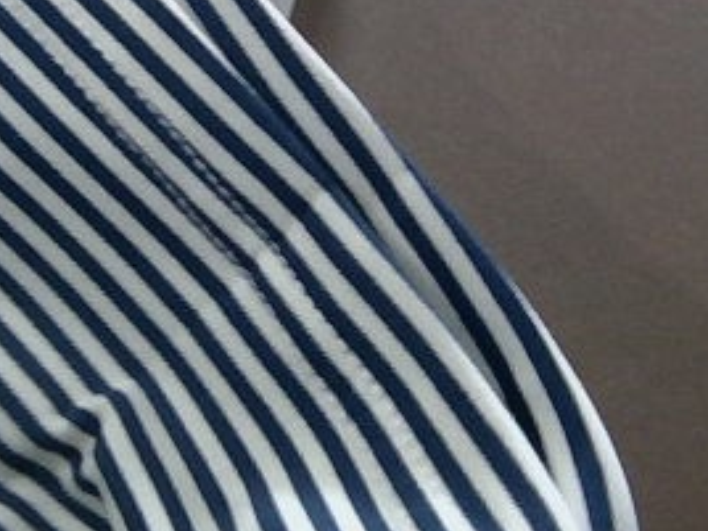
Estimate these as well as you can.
Which one is closer up, the point at (474,503) or the point at (664,313)?
A) the point at (664,313)
B) the point at (474,503)
=> B
Report the point-to-point distance between the point at (25,492) and the point at (664,313).
A) 7 cm
B) 10 cm
C) 16 cm
D) 25 cm
=> B
What's the depth of the point at (445,212) in this frame?
A) 88 cm
B) 41 cm
C) 19 cm
=> C
Estimate depth: the point at (80,35).
A) 19 cm
B) 33 cm
=> A
How much is the distance from the point at (656,328) to the point at (445,212)?
A) 9 cm
B) 14 cm
C) 4 cm
D) 6 cm
=> C
Tell me how far into the scene the point at (62,25) sits, measured from the camera.
A) 32 cm
B) 19 cm
=> B
